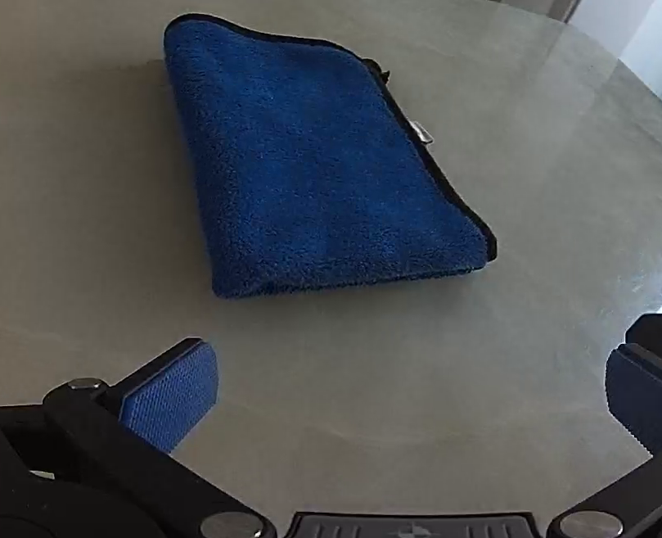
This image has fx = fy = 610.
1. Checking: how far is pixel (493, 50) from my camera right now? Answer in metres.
0.54 metres
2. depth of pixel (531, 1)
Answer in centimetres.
140 centimetres
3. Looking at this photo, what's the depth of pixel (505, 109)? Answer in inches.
18 inches
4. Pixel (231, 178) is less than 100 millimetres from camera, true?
No
